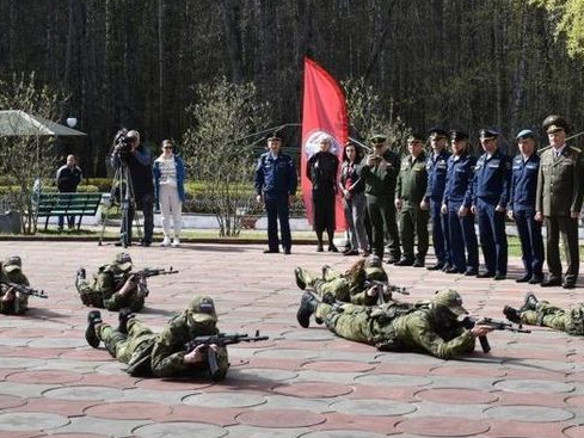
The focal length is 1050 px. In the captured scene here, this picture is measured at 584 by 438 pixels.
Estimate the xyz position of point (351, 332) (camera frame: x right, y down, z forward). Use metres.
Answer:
(0.44, 0.83, 7.71)

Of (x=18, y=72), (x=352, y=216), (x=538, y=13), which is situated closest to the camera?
(x=352, y=216)

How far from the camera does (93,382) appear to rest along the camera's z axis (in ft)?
20.8

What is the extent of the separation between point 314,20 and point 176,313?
130ft

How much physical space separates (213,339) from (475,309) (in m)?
3.82

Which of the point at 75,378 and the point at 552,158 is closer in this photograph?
the point at 75,378

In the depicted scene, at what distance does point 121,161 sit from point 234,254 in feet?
7.67

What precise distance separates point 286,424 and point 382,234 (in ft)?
30.5

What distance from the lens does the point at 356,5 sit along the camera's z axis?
49.1m

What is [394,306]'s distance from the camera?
751cm

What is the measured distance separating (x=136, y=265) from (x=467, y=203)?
14.2ft

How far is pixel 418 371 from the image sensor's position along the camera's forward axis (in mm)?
6652

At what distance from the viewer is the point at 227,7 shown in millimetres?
43406

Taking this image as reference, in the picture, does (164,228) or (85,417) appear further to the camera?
(164,228)

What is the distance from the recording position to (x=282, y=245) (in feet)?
52.7

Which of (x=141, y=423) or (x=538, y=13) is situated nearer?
(x=141, y=423)

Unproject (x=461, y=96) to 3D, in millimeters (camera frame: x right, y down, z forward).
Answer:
(6893, -5000, 42554)

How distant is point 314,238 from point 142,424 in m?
13.1

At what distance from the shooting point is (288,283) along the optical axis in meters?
11.6

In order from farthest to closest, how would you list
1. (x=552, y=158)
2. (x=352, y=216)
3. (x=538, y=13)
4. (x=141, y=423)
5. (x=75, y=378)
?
(x=538, y=13)
(x=352, y=216)
(x=552, y=158)
(x=75, y=378)
(x=141, y=423)

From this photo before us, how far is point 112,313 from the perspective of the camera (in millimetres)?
9226

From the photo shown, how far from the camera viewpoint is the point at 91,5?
5074cm

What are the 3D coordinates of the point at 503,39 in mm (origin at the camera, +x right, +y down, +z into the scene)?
(8208, -6957, 40615)
